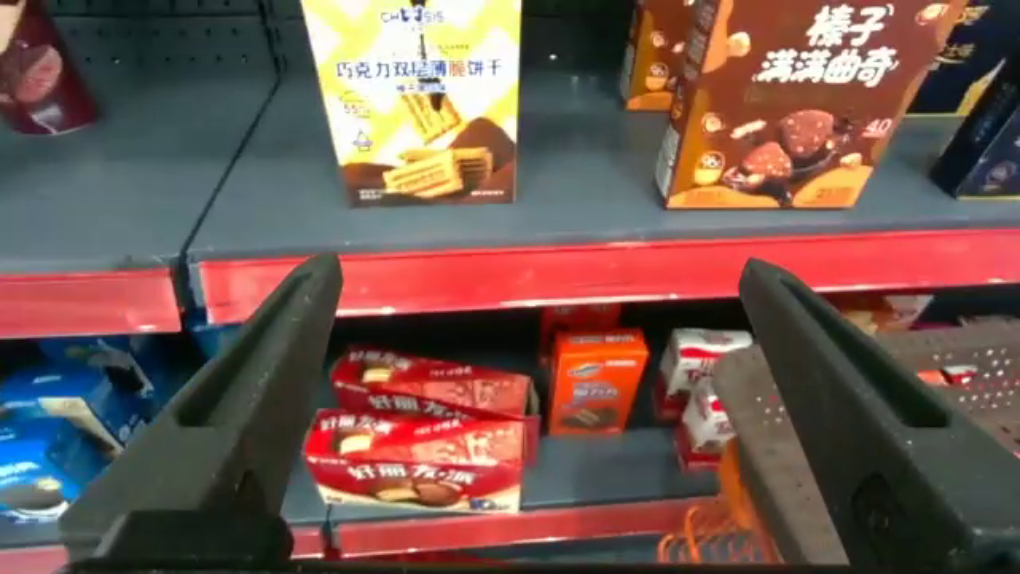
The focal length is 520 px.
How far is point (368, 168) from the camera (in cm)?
34.2
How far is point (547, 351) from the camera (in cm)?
72.3
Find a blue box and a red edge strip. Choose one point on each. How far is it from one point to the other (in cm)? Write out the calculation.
Blue box: at (51, 459), depth ≈ 56.9 cm
Red edge strip: at (118, 302), depth ≈ 33.0 cm
Gap across the image ≈ 31.3 cm
Depth gap = 56.9 − 33.0 = 23.9 cm
Total distance = √(gap across the image² + depth gap²) = √(31.3² + 23.9²) = 39.4 cm
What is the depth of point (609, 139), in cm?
43.2
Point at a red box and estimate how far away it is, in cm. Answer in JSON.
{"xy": [384, 459], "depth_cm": 56.3}
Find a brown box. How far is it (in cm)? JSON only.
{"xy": [805, 70], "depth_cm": 29.8}
